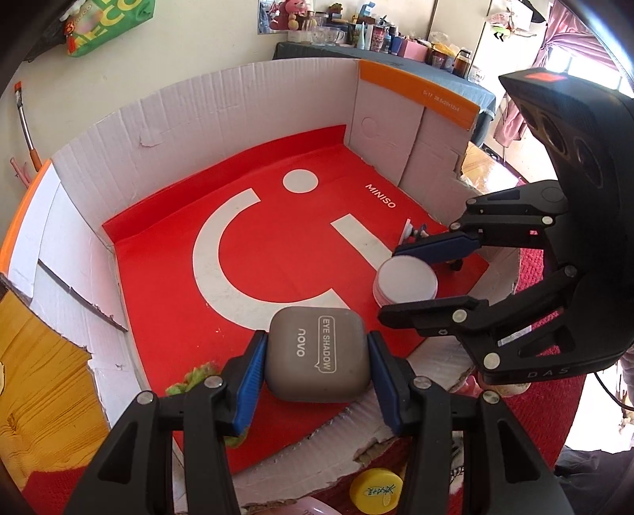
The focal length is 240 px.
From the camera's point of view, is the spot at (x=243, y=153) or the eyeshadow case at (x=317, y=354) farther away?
the spot at (x=243, y=153)

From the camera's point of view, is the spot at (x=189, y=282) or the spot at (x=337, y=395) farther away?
the spot at (x=189, y=282)

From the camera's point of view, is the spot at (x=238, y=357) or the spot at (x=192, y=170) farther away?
the spot at (x=192, y=170)

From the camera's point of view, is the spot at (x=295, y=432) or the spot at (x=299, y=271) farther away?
the spot at (x=299, y=271)

